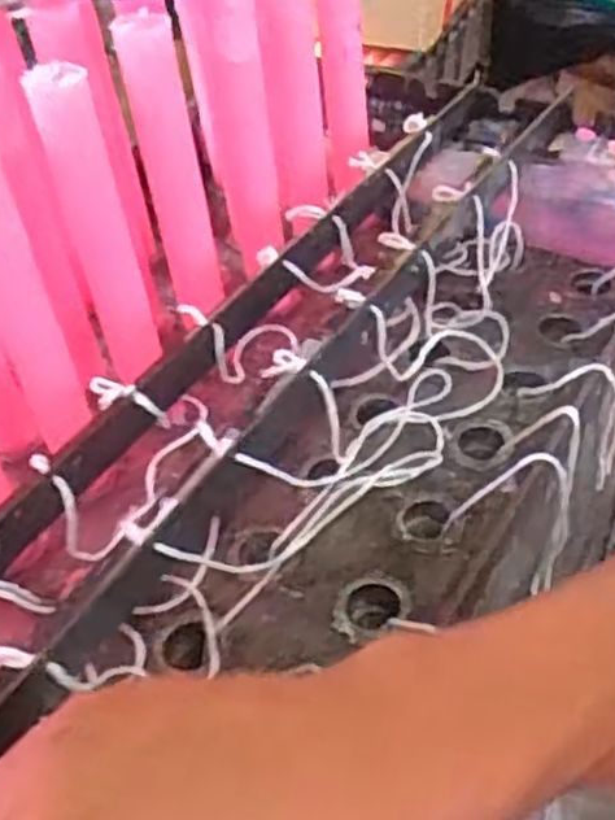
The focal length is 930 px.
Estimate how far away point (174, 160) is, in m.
0.42
